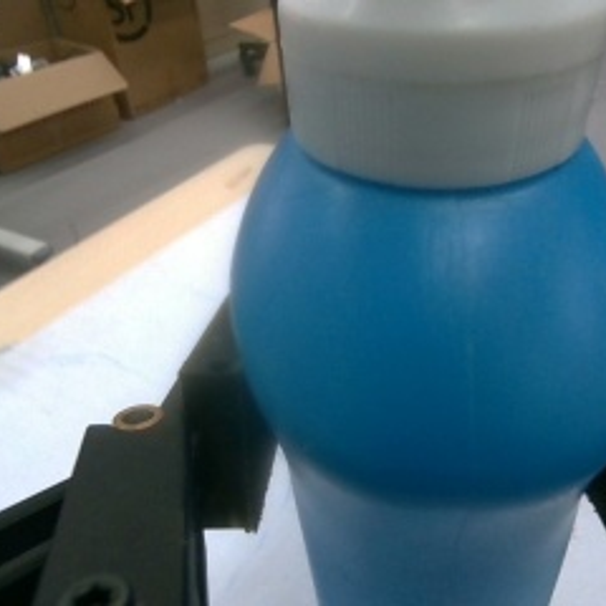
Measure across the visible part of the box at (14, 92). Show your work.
Actual size ≈ 41.3 cm
Edge pixels: (2, 50), (33, 159)
Size in pixels = √((33 - 2)² + (159 - 50)²) = 113 px
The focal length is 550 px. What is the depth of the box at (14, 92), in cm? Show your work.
Depth = focal length × actual size / size in pixels = 550 × 41.3 / 113 = 201.0 cm
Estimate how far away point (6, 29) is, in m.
2.09
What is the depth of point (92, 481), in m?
0.06
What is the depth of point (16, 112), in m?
1.88
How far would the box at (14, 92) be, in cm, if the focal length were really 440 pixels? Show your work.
Depth = focal length × actual size / size in pixels = 440 × 41.3 / 113 = 160.8 cm
